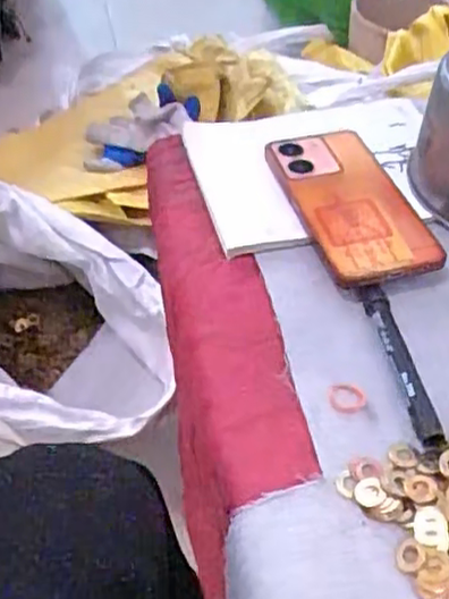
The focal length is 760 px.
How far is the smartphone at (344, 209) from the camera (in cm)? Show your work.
Edges: (266, 146), (443, 265)
Physical size parallel to the image plane ≈ 15.1 cm
Size in the image = √((443 - 266)² + (265 - 146)²) = 213 px
Distance from the camera = focal length · physical size / size in the image = 760 · 15.1 / 213 = 53.9 cm
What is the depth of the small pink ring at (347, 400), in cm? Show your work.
Edges: (328, 398), (366, 398)
Physical size parallel to the image plane ≈ 2.2 cm
Size in the image = 366 - 328 = 38 px
Distance from the camera = focal length · physical size / size in the image = 760 · 2.2 / 38 = 44.0 cm
